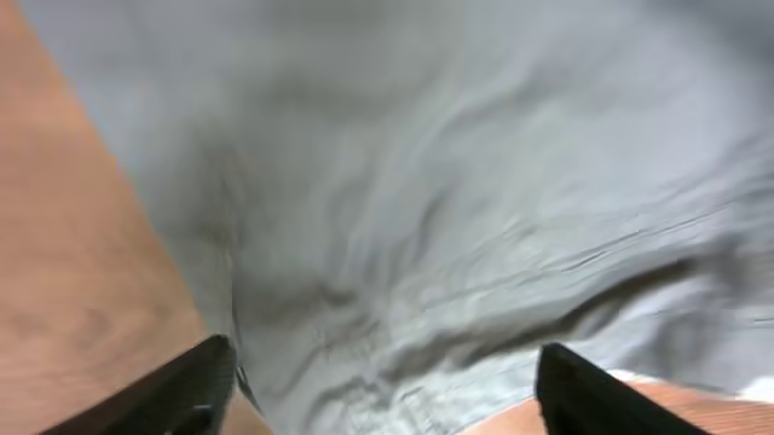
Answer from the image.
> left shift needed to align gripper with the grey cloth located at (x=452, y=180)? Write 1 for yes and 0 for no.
0
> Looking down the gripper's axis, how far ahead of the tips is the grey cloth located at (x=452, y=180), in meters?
The forward distance from the fingertips along the approach axis to the grey cloth located at (x=452, y=180) is 0.12 meters.
